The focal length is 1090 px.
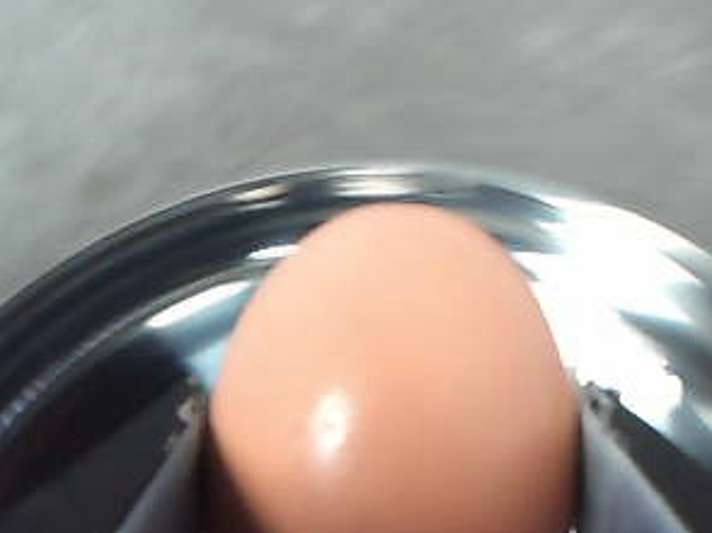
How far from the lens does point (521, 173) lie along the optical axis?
411 mm

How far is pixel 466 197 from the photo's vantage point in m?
0.25

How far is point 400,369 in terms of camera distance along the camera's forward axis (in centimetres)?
11.0

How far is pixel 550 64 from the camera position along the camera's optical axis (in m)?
0.43

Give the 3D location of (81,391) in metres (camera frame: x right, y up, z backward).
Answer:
(-0.064, -0.029, -0.261)

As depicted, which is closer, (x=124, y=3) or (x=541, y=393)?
(x=541, y=393)

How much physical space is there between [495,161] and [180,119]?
0.13 m

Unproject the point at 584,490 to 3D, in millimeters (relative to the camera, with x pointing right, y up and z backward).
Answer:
(25, -24, -120)

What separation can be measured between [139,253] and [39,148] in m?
0.21

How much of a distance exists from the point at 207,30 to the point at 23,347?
0.813ft

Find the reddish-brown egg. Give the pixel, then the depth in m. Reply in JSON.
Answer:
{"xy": [391, 432], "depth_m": 0.107}

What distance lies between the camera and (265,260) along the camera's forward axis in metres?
0.26

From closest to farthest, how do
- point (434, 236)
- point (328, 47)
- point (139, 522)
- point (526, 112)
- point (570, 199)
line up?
point (139, 522) → point (434, 236) → point (570, 199) → point (526, 112) → point (328, 47)

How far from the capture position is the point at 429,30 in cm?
45.5

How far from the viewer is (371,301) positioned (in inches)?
4.55

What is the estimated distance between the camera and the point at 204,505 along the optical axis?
122mm

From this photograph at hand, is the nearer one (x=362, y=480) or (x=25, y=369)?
(x=362, y=480)

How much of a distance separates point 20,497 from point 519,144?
0.23 m
